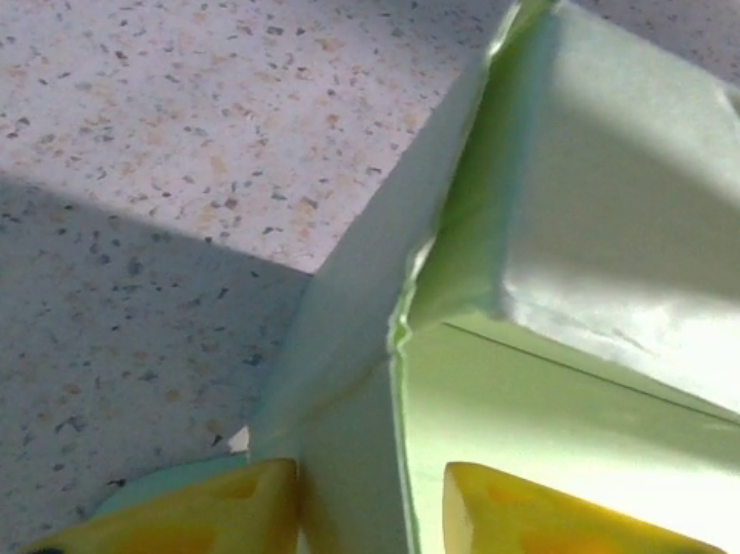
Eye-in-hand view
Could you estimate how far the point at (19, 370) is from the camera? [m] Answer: Approximately 0.124m.
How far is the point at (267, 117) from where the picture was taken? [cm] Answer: Roughly 16.5cm from the viewpoint.
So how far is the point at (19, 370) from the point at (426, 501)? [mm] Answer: I'd say 95mm.
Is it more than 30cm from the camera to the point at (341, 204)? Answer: No
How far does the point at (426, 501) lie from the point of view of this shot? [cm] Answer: Roughly 14.2cm from the viewpoint.
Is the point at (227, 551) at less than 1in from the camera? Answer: No
